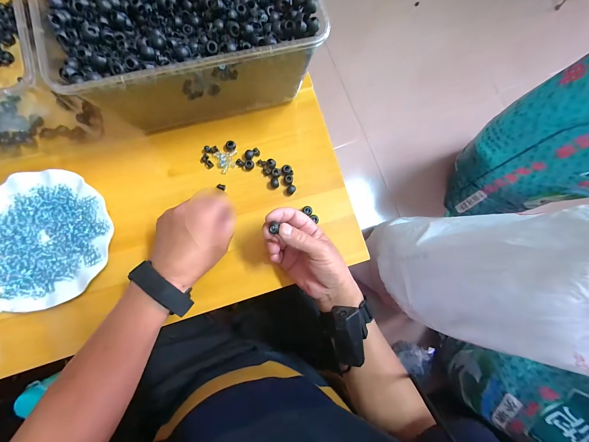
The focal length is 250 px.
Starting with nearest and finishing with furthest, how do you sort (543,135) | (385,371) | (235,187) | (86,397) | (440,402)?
(86,397) → (385,371) → (235,187) → (543,135) → (440,402)

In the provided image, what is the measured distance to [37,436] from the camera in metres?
0.22

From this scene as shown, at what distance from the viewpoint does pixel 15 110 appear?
1.197 ft

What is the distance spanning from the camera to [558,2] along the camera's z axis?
108.2 cm

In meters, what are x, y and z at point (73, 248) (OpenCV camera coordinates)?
(-0.307, 0.038, 0.352)

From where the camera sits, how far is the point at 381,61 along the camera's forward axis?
1.20m

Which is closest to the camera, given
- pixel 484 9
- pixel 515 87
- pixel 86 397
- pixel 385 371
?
pixel 86 397

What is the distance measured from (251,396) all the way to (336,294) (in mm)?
167

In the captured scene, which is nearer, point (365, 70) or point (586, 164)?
point (586, 164)

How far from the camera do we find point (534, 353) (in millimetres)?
339

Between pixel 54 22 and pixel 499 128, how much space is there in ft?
2.88

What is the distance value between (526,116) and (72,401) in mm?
927

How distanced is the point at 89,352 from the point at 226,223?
0.619 feet

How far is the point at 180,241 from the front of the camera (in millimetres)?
291

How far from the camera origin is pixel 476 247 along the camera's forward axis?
37.2 cm

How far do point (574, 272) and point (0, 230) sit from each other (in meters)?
0.70

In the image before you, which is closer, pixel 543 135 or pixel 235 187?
pixel 235 187

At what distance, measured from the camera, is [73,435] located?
22.9 cm

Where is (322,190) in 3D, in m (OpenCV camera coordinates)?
(0.044, -0.049, 0.408)

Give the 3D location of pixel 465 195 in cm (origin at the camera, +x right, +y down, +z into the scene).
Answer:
(57.5, -8.5, 85.1)

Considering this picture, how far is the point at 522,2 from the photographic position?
1.15 m

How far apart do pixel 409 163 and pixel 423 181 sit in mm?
107

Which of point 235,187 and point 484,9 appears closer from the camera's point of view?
point 235,187
